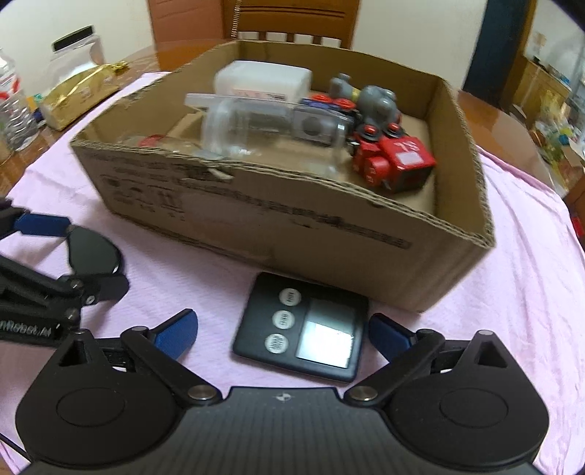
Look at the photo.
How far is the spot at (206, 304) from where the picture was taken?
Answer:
Roughly 0.155 meters.
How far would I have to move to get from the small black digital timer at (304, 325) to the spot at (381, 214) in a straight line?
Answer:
Best guess: 0.075 meters.
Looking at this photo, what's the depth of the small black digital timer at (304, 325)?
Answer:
It's about 0.141 meters away.
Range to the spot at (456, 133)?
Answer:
It's 0.159 meters away.
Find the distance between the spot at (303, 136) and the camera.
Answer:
Close to 0.199 meters.
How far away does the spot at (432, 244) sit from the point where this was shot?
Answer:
Estimated at 0.097 meters.
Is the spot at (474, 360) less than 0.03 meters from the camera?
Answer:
no
